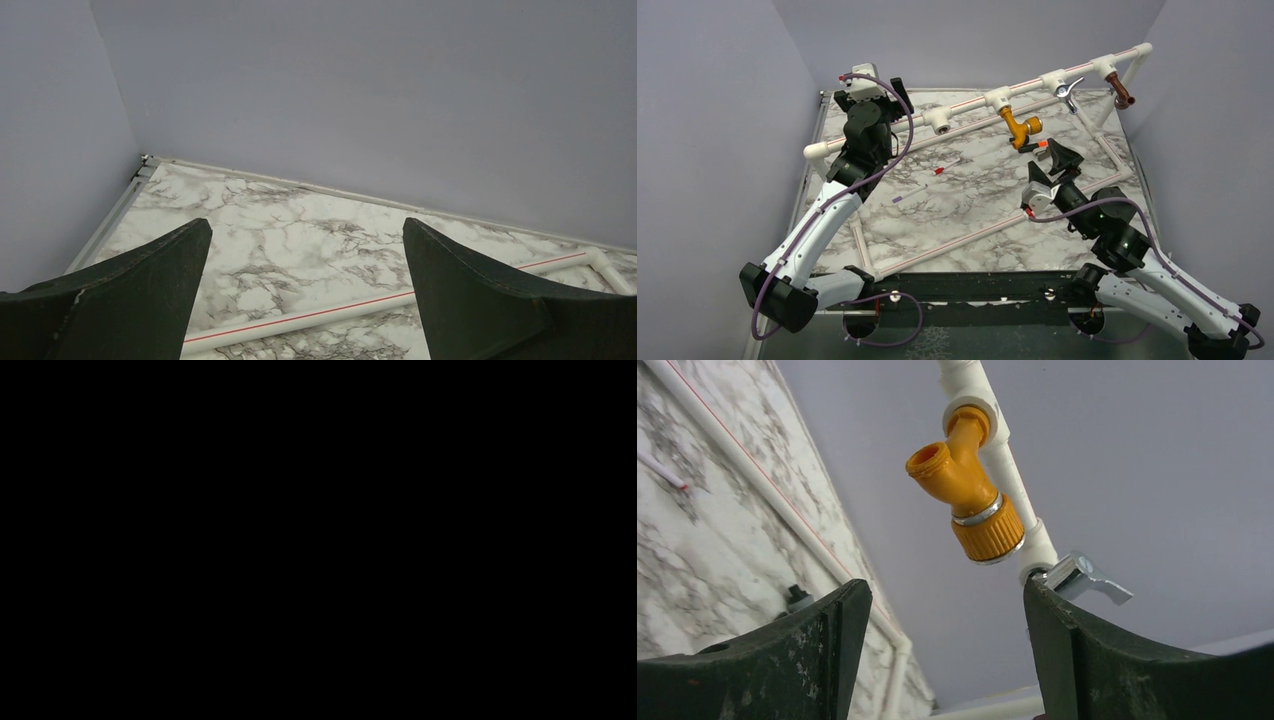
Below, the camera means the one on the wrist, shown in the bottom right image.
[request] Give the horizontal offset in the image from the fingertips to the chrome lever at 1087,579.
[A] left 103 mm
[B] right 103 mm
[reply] B
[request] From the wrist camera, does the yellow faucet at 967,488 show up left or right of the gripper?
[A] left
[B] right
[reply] B
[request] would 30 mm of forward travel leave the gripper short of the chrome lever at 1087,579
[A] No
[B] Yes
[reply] B
